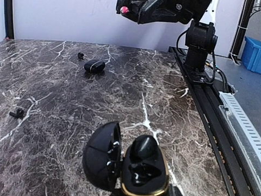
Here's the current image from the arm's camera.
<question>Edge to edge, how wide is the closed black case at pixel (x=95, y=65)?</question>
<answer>approximately 5.4 cm</answer>
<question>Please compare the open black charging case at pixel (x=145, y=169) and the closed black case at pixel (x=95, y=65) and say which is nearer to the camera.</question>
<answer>the open black charging case</answer>
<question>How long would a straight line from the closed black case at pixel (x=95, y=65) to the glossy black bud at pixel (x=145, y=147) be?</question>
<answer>approximately 38.7 cm</answer>
